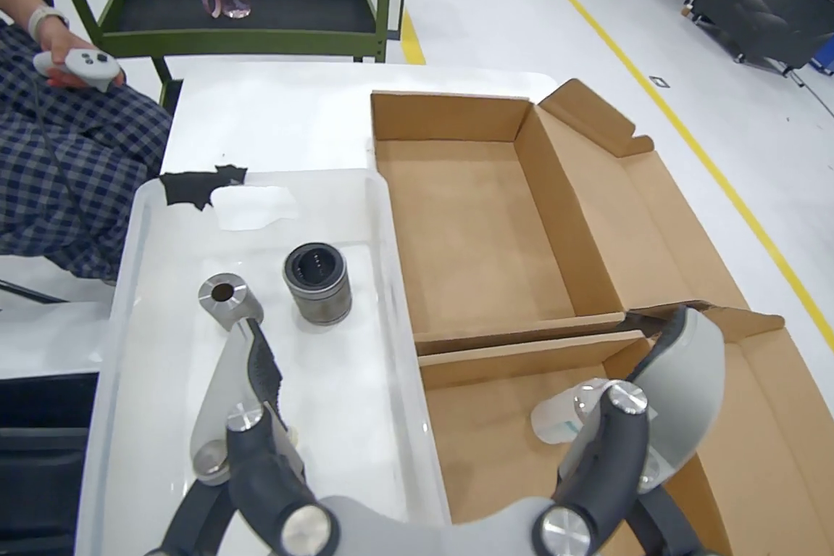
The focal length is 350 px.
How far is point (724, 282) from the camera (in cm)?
45.3
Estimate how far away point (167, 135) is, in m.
0.569
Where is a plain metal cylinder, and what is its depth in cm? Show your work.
Pixel: (227, 297)
Endpoints: (212, 315), (249, 290)
Size in pixels = √((249 - 212)² + (315 - 290)²) = 45 px
Real size ≈ 3.5 cm
Distance from the camera = focal length × real size / size in pixels = 350 × 3.5 / 45 = 27.2 cm
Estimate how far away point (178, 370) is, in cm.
30.1
